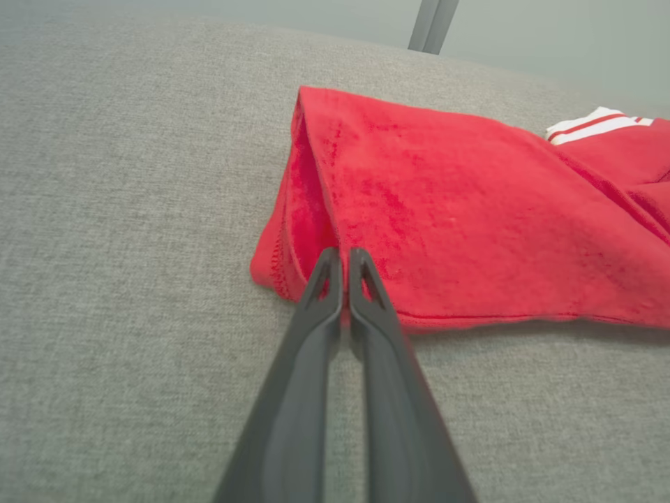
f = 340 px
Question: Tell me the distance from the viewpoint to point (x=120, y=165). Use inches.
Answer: Approximately 6.3 inches

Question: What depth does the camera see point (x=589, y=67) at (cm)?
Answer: Approximately 69.1 centimetres

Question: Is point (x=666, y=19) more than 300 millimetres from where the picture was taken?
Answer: Yes

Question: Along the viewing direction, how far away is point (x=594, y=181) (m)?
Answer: Approximately 0.162 metres

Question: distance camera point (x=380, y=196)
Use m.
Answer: Approximately 0.129 metres

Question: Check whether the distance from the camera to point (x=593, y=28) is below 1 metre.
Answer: Yes

